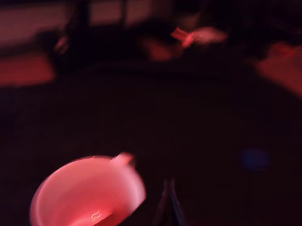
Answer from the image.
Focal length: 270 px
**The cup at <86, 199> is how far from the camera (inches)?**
10.1 in

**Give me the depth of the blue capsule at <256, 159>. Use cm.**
35.4 cm

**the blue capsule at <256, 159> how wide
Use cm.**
4.0 cm

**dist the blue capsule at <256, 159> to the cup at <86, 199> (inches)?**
8.6 in

